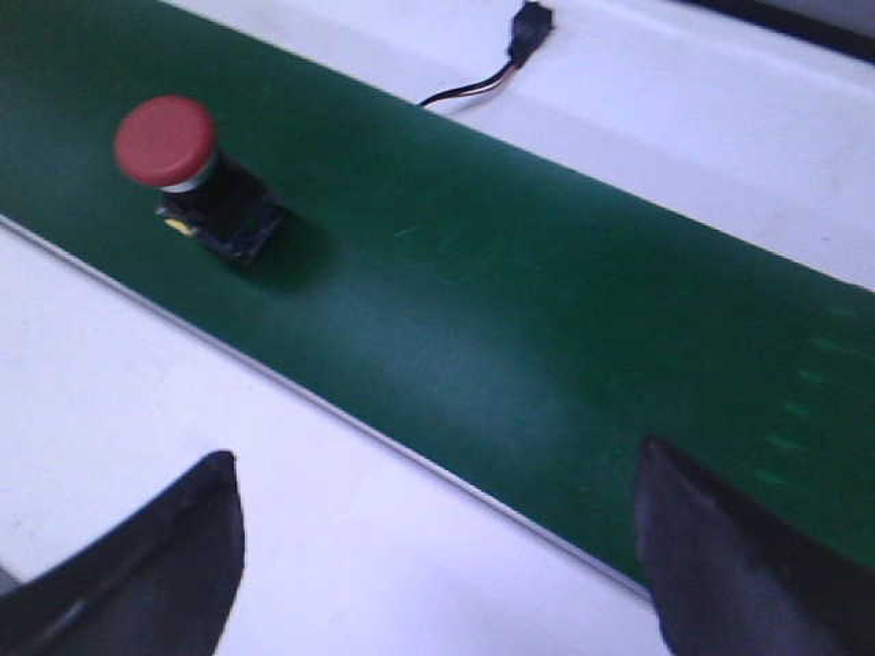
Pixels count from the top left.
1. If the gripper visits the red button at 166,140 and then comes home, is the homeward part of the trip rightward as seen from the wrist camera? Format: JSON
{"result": "yes"}
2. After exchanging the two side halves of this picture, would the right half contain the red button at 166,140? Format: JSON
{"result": "yes"}
